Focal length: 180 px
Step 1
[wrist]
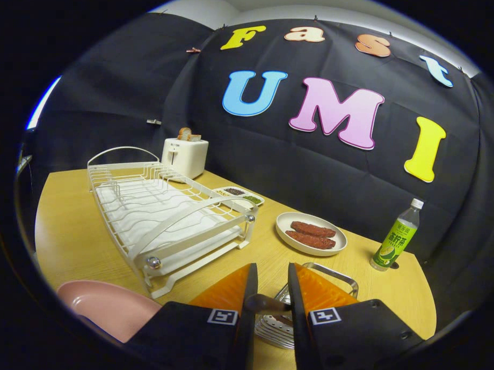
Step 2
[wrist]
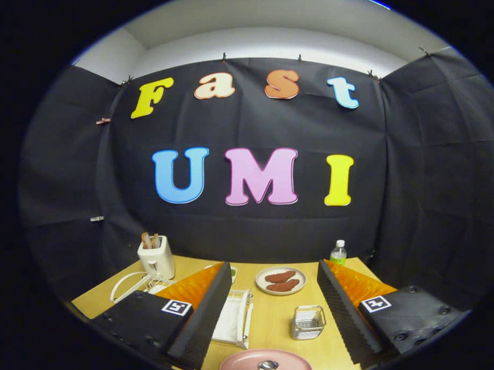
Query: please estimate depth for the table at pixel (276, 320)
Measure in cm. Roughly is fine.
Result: 37
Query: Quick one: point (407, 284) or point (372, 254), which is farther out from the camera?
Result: point (372, 254)
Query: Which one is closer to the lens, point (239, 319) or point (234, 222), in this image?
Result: point (239, 319)
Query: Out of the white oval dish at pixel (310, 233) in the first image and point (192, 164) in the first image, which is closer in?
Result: white oval dish at pixel (310, 233) in the first image
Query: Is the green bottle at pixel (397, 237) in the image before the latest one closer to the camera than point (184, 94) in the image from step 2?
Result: Yes.
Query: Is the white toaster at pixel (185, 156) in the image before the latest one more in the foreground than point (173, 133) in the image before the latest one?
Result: Yes.
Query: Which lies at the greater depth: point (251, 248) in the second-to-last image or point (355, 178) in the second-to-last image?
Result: point (355, 178) in the second-to-last image
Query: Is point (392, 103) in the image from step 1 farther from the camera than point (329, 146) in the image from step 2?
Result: No.
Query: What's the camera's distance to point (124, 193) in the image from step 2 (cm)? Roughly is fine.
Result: 86
